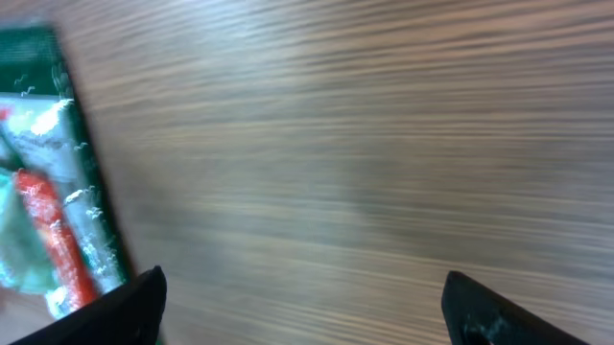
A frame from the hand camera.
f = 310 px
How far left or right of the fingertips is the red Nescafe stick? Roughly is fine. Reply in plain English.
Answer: I need to move sideways to line up with the red Nescafe stick, and the move is 7in left.
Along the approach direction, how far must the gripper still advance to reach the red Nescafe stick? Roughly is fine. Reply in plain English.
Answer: Measured along the approach axis, the fingertips are short of the red Nescafe stick by 4in.
